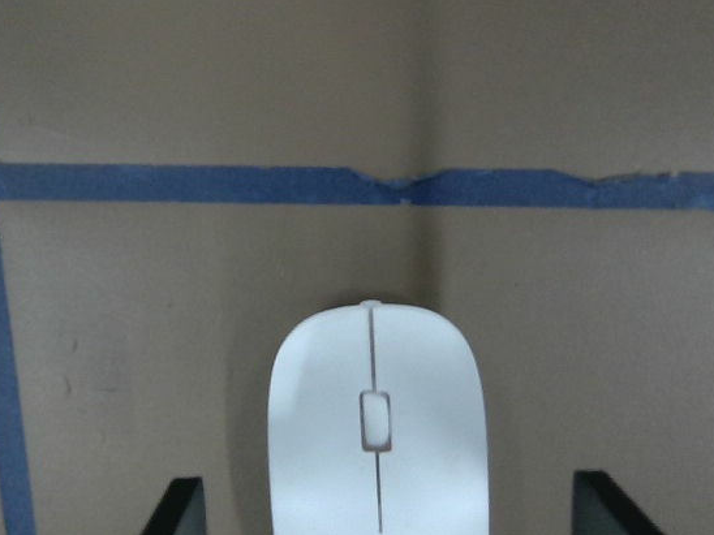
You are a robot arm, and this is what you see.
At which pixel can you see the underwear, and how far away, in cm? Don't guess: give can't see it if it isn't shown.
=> can't see it
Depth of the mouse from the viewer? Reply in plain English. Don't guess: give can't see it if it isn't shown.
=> The mouse lies at roughly 16 centimetres from the camera.
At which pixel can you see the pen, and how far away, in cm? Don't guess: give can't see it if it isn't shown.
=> can't see it
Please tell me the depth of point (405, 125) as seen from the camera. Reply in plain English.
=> Looking through the camera, point (405, 125) is about 16 centimetres away.
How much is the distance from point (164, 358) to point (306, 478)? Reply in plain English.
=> The distance of point (164, 358) from point (306, 478) is about 5 centimetres.
